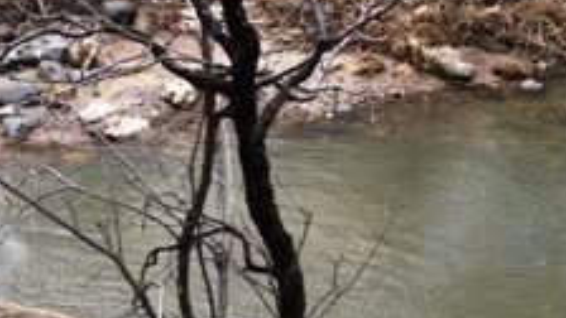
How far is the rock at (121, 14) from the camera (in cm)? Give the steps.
Edges: (101, 10), (138, 10)
Physical size ~ 29.4 cm
Size in pixels = 138 - 101 = 37 px
Focal length ~ 1220 px
Depth = focal length * physical size / size in pixels = 1220 * 29.4 / 37 = 969.4 cm
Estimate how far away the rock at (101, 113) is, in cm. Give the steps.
Edges: (81, 120), (115, 103)
Physical size ~ 27.6 cm
Size in pixels = sqrt((115 - 81)**2 + (120 - 103)**2) = 38 px
Depth = focal length * physical size / size in pixels = 1220 * 27.6 / 38 = 886.1 cm
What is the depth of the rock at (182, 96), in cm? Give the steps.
Edges: (161, 94), (198, 94)
Physical size ~ 26.9 cm
Size in pixels = 198 - 161 = 37 px
Depth = focal length * physical size / size in pixels = 1220 * 26.9 / 37 = 887.0 cm
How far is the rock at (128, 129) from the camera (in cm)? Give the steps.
Edges: (101, 132), (149, 122)
Physical size ~ 35.0 cm
Size in pixels = sqrt((149 - 101)**2 + (132 - 122)**2) = 49 px
Depth = focal length * physical size / size in pixels = 1220 * 35.0 / 49 = 871.4 cm
